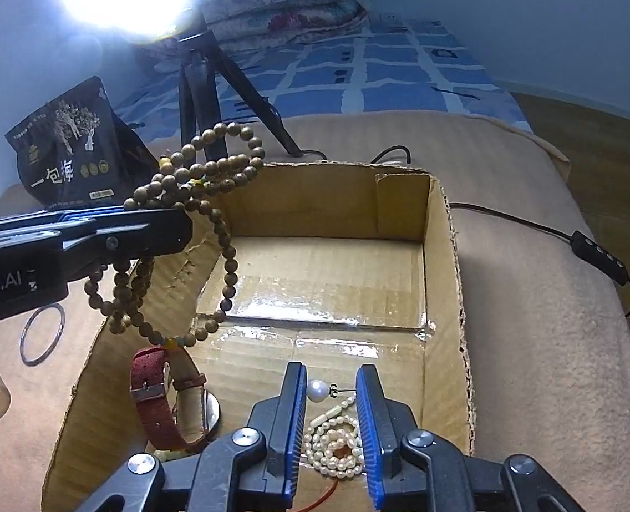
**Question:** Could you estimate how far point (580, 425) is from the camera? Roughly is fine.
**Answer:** About 5 in

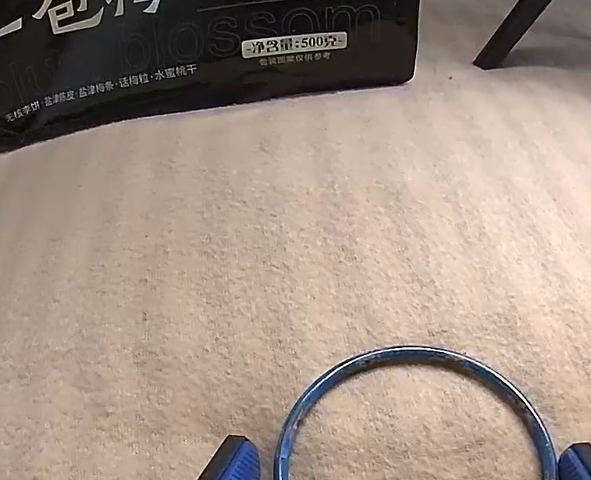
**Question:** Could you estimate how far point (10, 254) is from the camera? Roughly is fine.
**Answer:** About 7 in

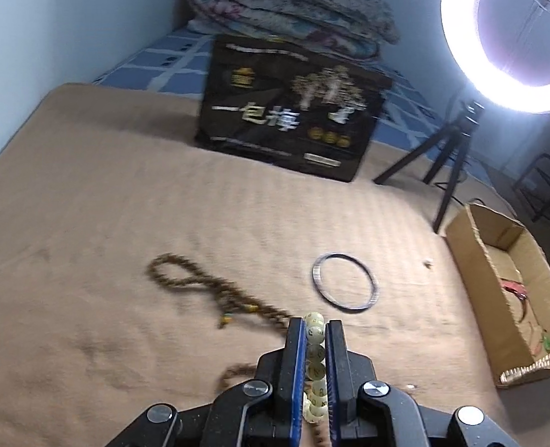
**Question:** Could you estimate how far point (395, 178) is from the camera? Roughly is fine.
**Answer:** About 19 in

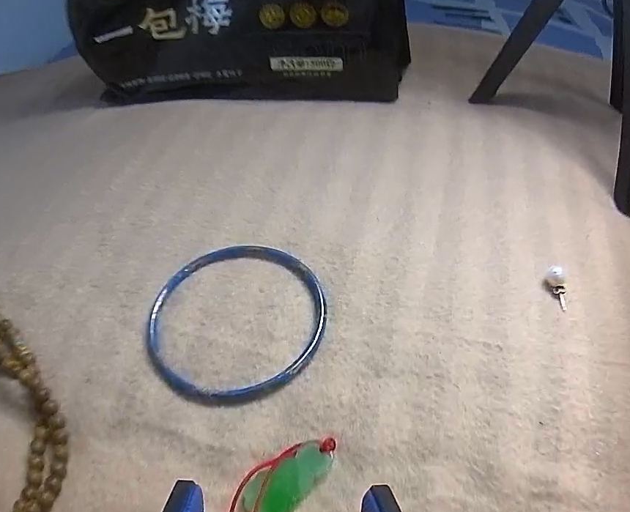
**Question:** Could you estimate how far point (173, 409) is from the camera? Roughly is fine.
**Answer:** About 6 in

